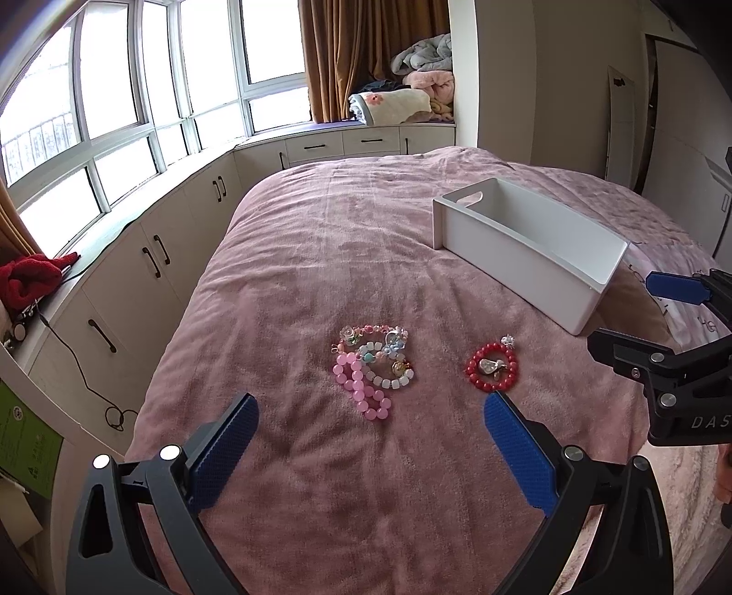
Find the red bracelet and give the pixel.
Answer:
(492, 373)

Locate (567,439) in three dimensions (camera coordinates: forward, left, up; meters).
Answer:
(0.224, -0.212, -0.131)

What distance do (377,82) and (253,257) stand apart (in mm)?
1622

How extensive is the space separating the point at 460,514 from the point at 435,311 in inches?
9.68

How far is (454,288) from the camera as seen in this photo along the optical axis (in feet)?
1.290

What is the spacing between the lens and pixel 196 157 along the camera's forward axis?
1487 millimetres

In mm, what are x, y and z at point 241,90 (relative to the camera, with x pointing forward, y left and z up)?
(1511, 1005, 1783)

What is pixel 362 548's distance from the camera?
18.2cm

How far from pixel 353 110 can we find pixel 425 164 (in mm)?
1202

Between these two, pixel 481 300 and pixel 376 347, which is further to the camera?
pixel 481 300

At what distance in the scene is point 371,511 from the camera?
0.207 m

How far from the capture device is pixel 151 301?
74.3 centimetres

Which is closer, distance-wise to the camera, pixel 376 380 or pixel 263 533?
pixel 263 533

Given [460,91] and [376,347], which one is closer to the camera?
[376,347]

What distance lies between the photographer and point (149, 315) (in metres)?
0.732

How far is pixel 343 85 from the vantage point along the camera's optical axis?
1483 mm

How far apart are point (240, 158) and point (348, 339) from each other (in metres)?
1.705

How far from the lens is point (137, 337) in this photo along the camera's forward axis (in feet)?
2.174
